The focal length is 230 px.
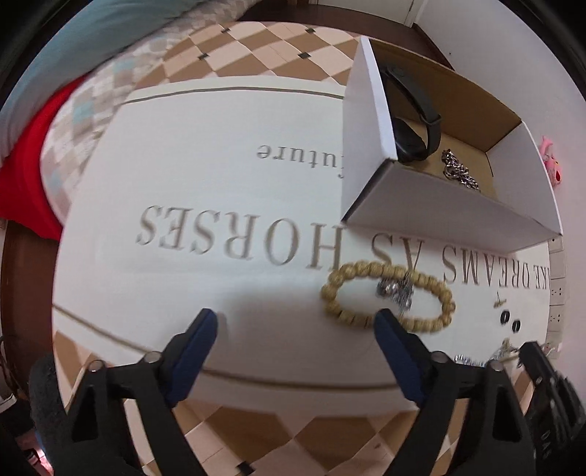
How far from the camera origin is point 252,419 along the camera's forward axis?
112mm

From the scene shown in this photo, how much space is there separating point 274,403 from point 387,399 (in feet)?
0.249

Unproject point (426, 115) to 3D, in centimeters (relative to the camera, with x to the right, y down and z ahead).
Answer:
(8.8, -9.0, 11.3)

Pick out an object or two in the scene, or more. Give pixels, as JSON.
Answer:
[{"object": "silver chain", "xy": [460, 172]}, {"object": "black watch band", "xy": [414, 110]}]

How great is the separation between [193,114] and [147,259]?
0.418 ft

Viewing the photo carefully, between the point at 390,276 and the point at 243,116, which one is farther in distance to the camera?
the point at 243,116

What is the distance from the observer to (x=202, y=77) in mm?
168

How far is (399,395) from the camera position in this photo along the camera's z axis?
0.119 metres

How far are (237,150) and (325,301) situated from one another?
0.394 feet

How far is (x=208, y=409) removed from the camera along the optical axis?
111 millimetres

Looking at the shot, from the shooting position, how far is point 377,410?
11.6 centimetres

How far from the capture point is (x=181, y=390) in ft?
0.210

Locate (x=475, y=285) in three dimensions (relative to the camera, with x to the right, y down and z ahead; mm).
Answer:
(147, 30, 138)

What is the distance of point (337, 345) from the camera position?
0.126 metres

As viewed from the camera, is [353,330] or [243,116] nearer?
[353,330]

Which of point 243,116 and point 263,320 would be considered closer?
point 263,320

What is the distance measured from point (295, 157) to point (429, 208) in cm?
9.6

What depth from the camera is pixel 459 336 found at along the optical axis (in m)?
0.129
